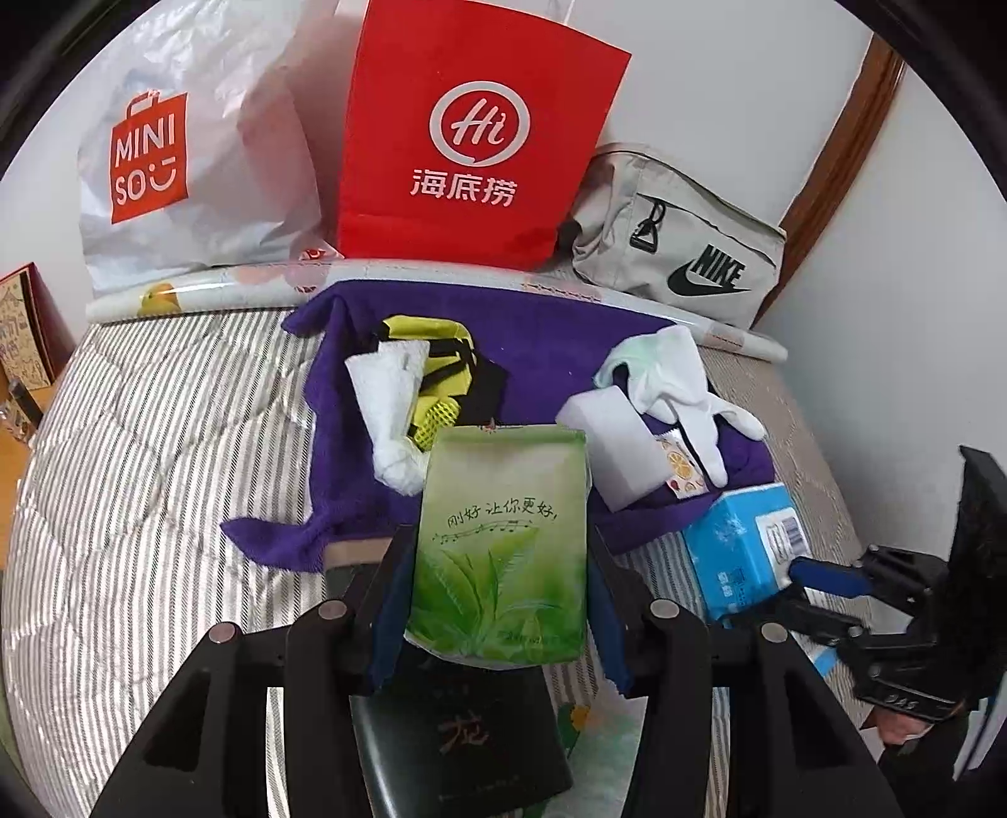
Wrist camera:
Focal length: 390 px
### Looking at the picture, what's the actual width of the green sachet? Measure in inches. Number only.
2

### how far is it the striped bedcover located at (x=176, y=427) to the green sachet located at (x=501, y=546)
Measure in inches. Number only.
10

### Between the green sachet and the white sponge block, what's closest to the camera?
green sachet

